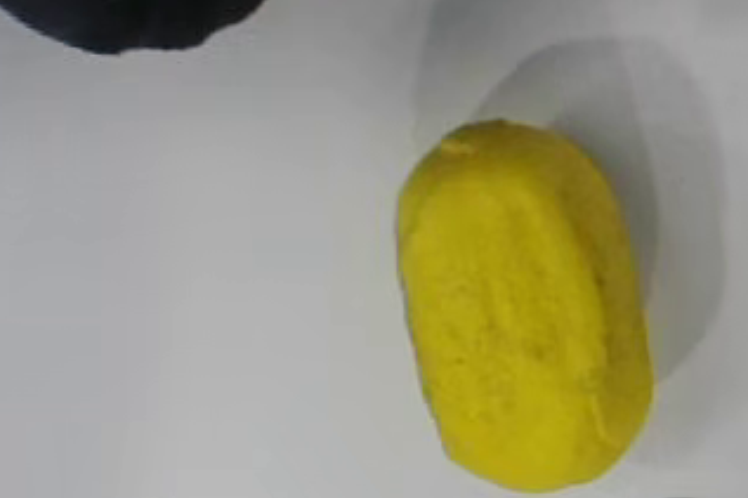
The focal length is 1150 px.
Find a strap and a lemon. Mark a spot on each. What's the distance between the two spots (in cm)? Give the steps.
Strap: pixel (121, 3), depth ~ 18.3 cm
Lemon: pixel (522, 305), depth ~ 19.4 cm
Offset across the image ~ 8.0 cm
Depth offset = 19.4 - 18.3 = 1.1 cm
Distance = sqrt(offset across the image**2 + depth offset**2) = sqrt(8.0**2 + 1.1**2) = 8.1 cm
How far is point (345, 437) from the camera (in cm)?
25.2
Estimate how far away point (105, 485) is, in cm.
26.6
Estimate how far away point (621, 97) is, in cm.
22.8
